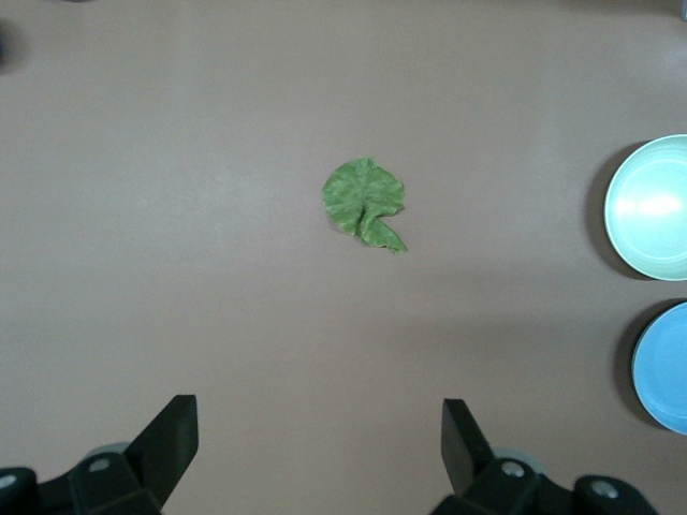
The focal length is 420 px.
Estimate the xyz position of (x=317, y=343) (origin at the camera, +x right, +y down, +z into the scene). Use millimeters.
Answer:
(-43, 119, 606)

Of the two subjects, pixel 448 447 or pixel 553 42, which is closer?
pixel 448 447

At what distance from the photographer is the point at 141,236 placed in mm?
600

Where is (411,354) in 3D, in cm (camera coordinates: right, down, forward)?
(9.4, 13.5, 60.5)

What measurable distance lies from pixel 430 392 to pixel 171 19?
0.65 meters

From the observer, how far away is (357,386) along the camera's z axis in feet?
2.00

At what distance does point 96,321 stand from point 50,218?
16.3 cm

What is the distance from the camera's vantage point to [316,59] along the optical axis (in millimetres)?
582

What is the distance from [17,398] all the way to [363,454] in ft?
1.72

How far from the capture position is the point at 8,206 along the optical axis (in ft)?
1.97

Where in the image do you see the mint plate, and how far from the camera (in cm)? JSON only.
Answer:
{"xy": [648, 206], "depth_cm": 58.0}

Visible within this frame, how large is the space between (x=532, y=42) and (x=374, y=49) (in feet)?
0.73

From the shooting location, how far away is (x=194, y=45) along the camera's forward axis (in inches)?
22.95

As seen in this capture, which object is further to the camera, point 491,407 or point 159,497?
point 491,407

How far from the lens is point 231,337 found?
23.92 inches

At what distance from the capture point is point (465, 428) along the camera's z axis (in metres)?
0.13

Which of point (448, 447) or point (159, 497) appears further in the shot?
point (448, 447)

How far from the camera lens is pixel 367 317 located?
603 mm
